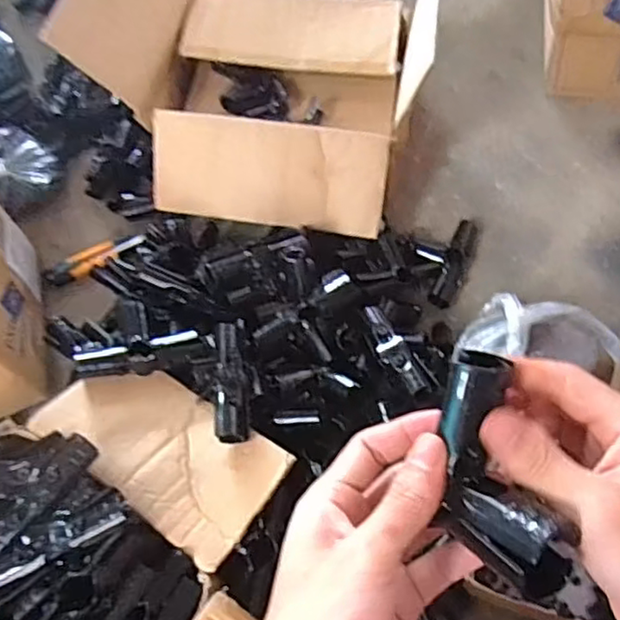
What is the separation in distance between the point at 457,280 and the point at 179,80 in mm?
507

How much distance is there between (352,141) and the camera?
0.86m

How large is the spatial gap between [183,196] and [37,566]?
1.620 ft

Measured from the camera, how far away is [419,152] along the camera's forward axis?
1.01 metres

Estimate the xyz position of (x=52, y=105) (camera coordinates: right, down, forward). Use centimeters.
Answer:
(-38.5, -31.0, 108.0)

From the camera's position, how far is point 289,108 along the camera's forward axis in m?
0.97

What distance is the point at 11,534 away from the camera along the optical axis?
628 mm

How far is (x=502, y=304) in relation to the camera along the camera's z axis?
0.73 meters

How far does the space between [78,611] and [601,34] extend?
983 mm

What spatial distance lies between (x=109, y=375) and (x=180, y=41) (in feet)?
1.69

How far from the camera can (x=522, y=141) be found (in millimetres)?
1004

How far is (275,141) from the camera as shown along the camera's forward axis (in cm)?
88.0

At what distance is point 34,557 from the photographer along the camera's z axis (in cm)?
60.9

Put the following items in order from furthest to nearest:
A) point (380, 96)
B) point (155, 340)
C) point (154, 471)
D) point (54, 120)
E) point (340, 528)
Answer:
point (54, 120) > point (380, 96) > point (155, 340) > point (154, 471) > point (340, 528)

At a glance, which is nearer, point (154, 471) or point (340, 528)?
point (340, 528)

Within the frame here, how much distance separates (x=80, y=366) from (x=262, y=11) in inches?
23.47

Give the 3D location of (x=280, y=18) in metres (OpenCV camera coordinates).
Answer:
(-0.035, -0.429, 0.998)

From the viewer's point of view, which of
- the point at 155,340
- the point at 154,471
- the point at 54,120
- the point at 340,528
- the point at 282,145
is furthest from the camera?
the point at 54,120

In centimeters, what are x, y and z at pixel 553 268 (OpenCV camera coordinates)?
(34.9, -5.9, 87.5)

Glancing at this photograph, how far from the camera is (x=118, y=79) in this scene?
892 mm

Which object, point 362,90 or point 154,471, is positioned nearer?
point 154,471

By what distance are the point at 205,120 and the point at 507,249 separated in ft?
1.47

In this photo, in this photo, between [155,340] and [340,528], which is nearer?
[340,528]
